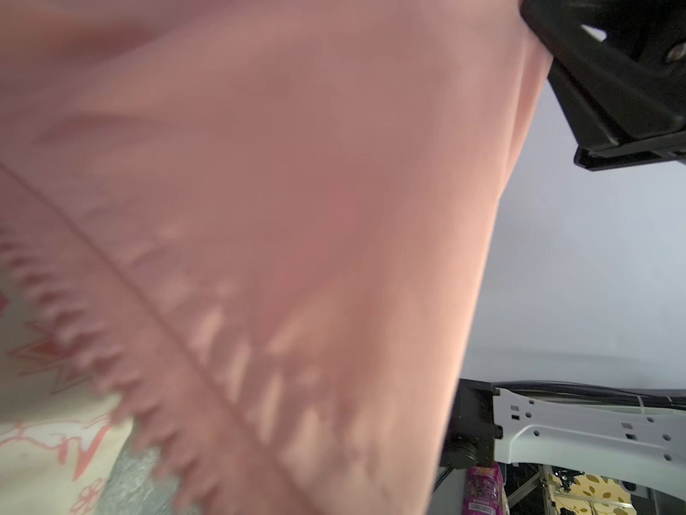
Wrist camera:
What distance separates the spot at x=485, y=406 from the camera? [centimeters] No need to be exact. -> 34 centimeters
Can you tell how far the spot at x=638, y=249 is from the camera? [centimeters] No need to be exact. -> 47 centimeters
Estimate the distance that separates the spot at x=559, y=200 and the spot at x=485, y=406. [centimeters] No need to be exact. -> 38 centimeters
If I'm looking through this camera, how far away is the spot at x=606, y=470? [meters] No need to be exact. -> 0.29 meters
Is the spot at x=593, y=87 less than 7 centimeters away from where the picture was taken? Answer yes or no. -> no
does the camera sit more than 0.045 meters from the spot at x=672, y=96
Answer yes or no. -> yes
